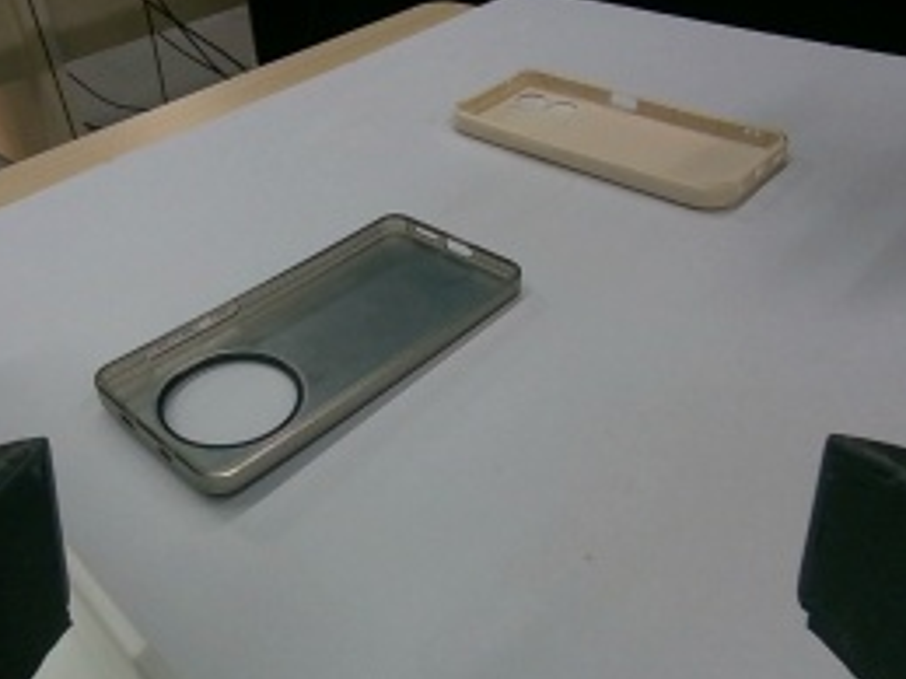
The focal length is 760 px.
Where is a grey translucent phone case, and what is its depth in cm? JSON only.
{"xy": [379, 302], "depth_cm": 32.2}
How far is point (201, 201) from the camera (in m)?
0.40
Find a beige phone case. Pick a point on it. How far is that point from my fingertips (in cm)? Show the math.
Where the fingertips would meet: at (434, 457), depth ≈ 11.4 cm
Beige phone case: at (676, 152), depth ≈ 40.2 cm
Ahead = object depth − fingertip depth = 40.2 − 11.4 = 28.8 cm
Right of the fingertips ≈ 15.3 cm
Down from the fingertips ≈ -14.3 cm
Total distance = √(ahead² + right² + down²) = √(28.8² + 15.3² + (-14.3)²) = 35.6 cm
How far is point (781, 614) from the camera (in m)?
0.21
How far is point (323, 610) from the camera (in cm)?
21.5
